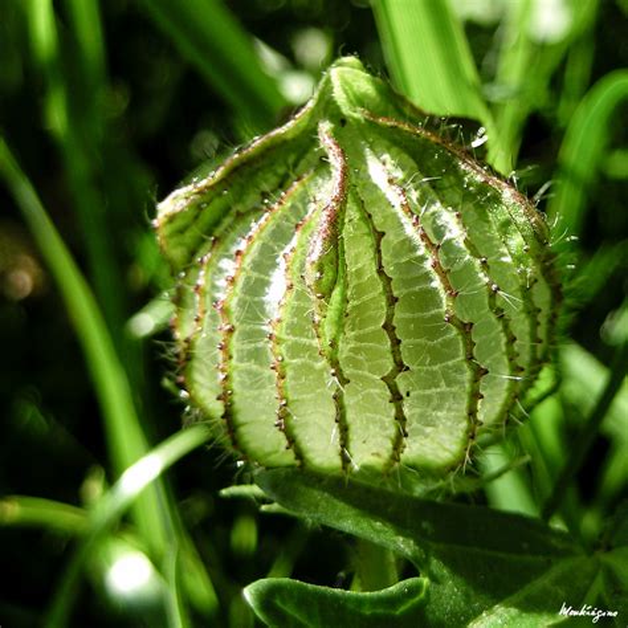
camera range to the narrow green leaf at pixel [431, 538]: 7.7cm
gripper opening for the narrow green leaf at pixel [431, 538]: 0.6cm
